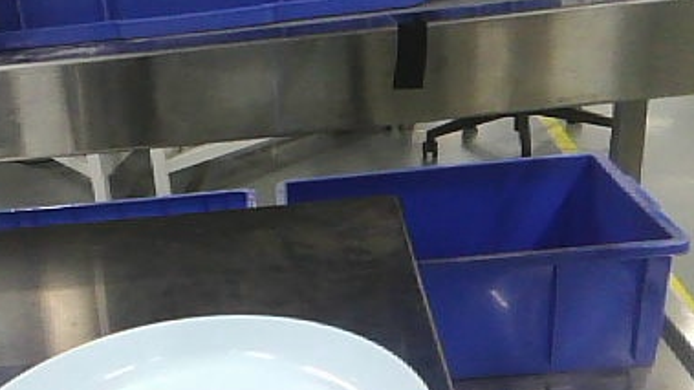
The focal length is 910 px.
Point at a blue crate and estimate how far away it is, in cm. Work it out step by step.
Location: (577, 286)
Opposite edges: (480, 164), (497, 374)
Size in pixels = sqrt((497 - 480)^2 + (374 - 164)^2) = 211 px
Physical size: about 27.1 cm
Distance = focal length * physical size / size in pixels = 910 * 27.1 / 211 = 116.9 cm
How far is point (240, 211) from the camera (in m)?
0.602
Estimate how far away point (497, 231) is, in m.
1.184
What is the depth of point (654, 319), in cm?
111.2
